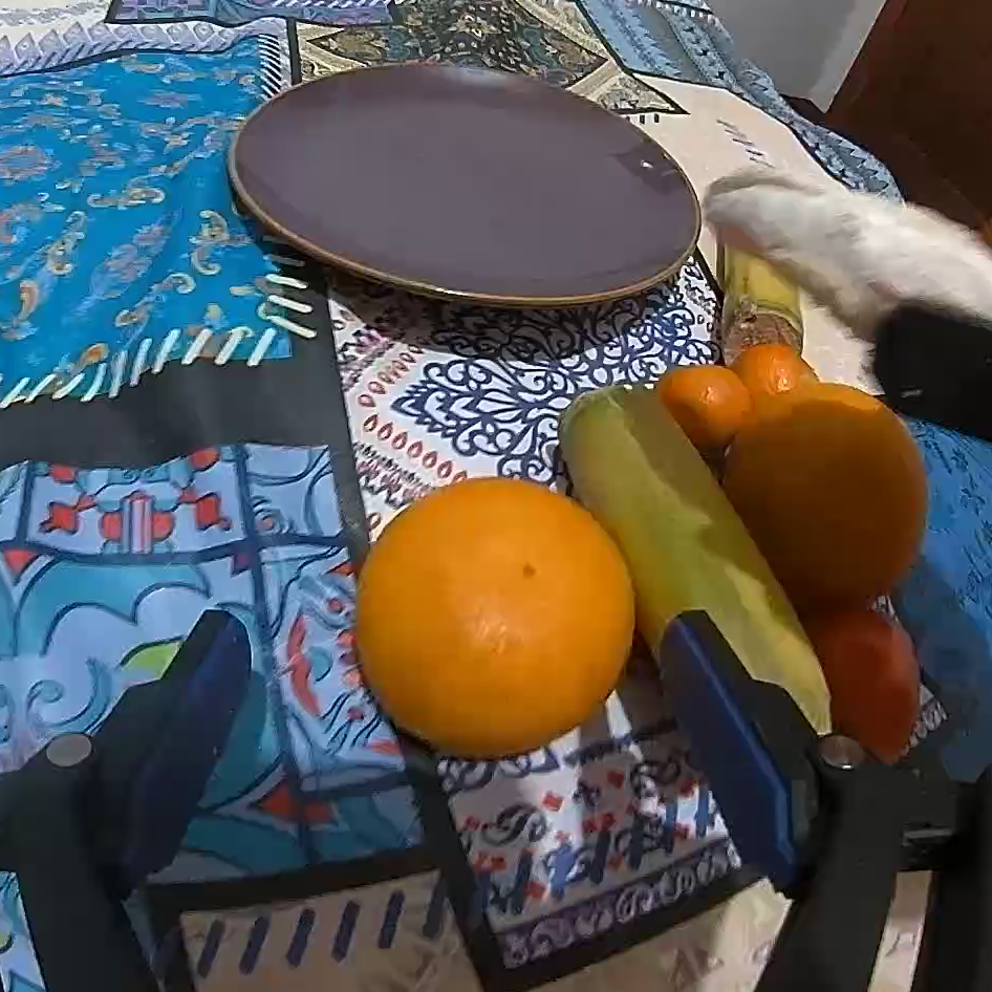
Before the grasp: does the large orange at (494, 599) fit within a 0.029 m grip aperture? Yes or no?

no

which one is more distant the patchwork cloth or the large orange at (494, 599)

patchwork cloth

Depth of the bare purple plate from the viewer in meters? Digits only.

0.249

